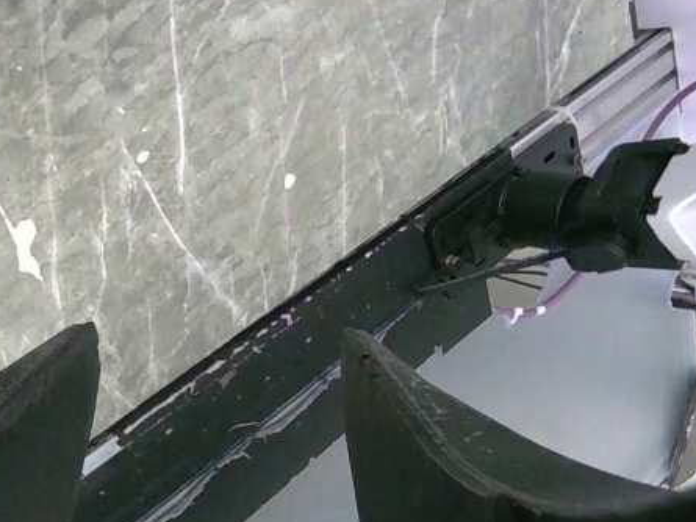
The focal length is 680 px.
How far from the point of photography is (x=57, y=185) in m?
0.34

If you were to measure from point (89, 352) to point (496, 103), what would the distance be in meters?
0.50

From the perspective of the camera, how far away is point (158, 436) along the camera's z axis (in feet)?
1.35

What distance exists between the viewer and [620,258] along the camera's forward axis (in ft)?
1.62

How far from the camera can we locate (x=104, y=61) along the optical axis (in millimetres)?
351

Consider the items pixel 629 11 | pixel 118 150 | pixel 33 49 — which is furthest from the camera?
pixel 629 11

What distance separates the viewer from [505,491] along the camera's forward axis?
0.219 feet

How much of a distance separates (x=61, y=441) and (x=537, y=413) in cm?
64.1

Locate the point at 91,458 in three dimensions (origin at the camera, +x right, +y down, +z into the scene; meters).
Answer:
(-0.153, 0.118, 0.385)

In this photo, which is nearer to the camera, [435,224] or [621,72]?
[435,224]

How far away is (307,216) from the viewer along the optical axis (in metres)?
0.46

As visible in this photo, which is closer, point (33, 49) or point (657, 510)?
point (657, 510)

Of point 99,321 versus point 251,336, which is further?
point 251,336

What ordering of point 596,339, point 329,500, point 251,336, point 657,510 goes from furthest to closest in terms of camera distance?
1. point 596,339
2. point 329,500
3. point 251,336
4. point 657,510

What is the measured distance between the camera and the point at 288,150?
44.4 centimetres

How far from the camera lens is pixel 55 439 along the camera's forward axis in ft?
0.36

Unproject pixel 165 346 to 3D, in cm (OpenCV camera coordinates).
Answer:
(-11.4, 5.3, 40.6)

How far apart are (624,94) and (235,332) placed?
18.78 inches

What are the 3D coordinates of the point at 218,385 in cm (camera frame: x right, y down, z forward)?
(-8.6, 8.2, 43.7)

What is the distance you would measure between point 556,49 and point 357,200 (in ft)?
0.84

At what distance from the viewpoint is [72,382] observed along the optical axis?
119mm

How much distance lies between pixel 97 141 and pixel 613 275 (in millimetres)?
573

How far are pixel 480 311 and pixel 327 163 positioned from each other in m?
0.22
